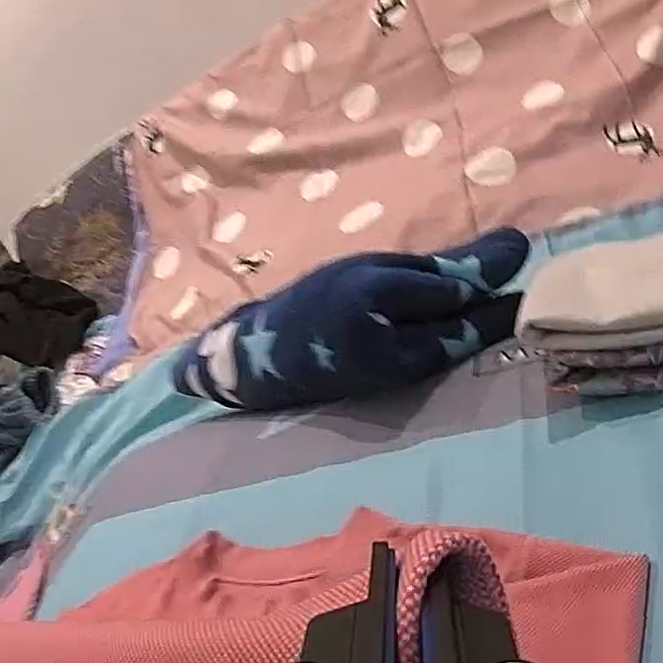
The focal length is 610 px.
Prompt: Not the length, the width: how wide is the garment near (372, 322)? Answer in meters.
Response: 0.102 m, roughly.

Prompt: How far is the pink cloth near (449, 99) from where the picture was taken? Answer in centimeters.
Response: Approximately 92.6 cm.

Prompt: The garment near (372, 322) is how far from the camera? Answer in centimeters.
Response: That's 40.1 cm.

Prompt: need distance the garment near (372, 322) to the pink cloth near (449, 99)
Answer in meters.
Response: It's about 0.703 m.

